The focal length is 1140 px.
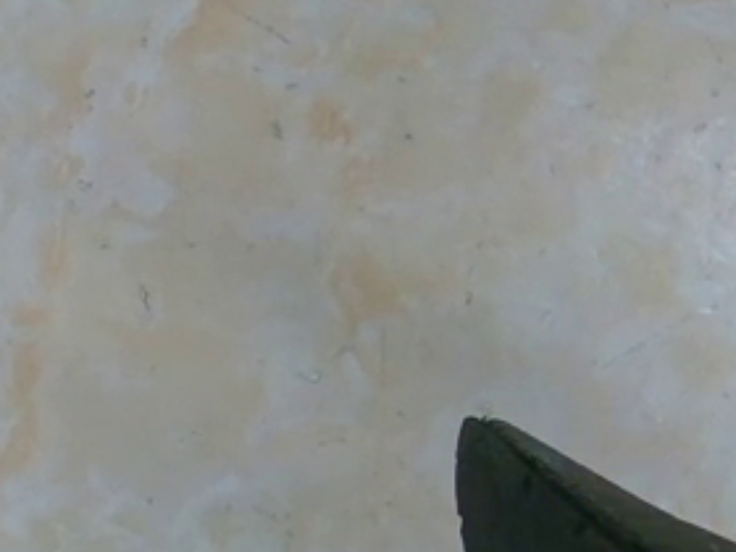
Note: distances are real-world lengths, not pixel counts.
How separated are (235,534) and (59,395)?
0.211ft

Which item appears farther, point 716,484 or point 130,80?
point 130,80

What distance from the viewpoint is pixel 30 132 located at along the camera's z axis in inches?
13.10

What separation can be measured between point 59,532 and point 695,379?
17.4 centimetres

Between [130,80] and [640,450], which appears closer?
[640,450]

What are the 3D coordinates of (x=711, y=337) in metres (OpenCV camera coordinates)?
(0.084, 0.016, 0.311)

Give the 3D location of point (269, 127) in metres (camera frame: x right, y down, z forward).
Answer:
(-0.029, -0.043, 0.328)

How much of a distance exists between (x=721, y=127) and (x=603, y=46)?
3.7 cm

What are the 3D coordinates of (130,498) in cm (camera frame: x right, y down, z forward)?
(-6.7, 6.2, 31.2)

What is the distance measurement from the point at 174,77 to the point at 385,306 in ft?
0.301

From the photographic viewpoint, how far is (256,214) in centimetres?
32.4

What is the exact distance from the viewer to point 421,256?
0.319 m

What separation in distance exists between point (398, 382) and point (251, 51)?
10.5 centimetres

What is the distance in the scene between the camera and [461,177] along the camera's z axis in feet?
1.058

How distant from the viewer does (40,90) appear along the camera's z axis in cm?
33.5

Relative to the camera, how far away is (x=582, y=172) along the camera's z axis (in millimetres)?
321

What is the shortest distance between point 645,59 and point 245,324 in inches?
5.03

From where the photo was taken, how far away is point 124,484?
31.2 centimetres

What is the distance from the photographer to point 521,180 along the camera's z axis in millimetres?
321

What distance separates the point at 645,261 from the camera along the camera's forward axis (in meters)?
0.315
